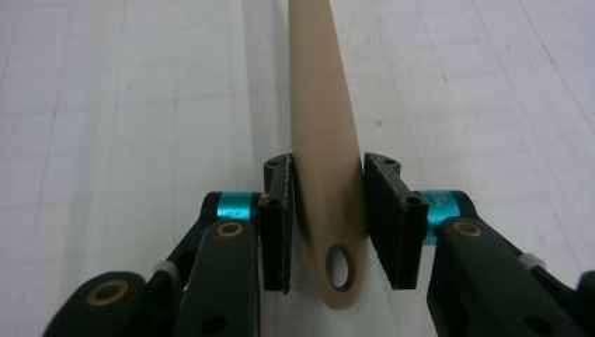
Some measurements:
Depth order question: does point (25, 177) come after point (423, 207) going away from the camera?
Yes.

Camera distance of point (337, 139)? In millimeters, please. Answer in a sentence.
From the viewpoint of this photo, point (337, 139) is 90 millimetres away.

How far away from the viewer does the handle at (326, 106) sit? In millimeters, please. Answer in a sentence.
Looking through the camera, the handle at (326, 106) is about 93 millimetres away.

